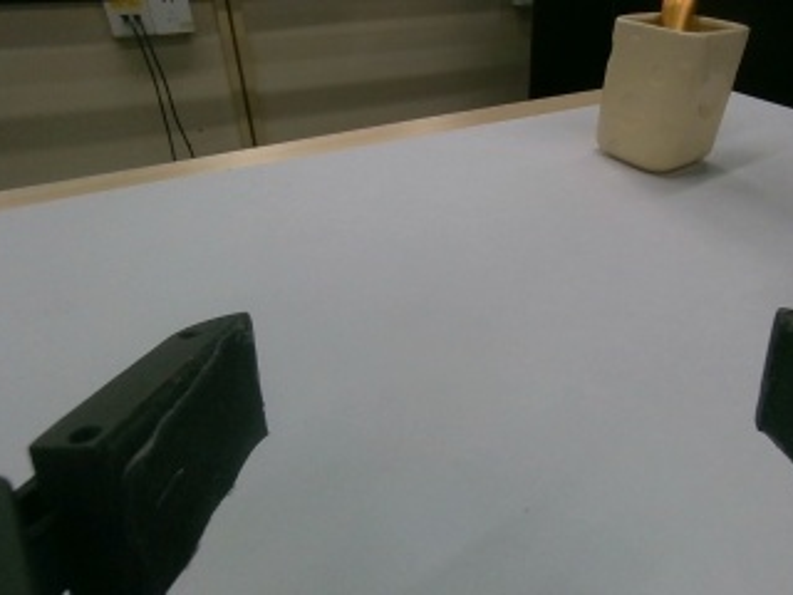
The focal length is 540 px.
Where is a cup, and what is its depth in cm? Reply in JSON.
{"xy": [672, 68], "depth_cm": 39.4}
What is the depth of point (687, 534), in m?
0.19
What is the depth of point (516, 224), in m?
0.37
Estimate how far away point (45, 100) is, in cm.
117.7
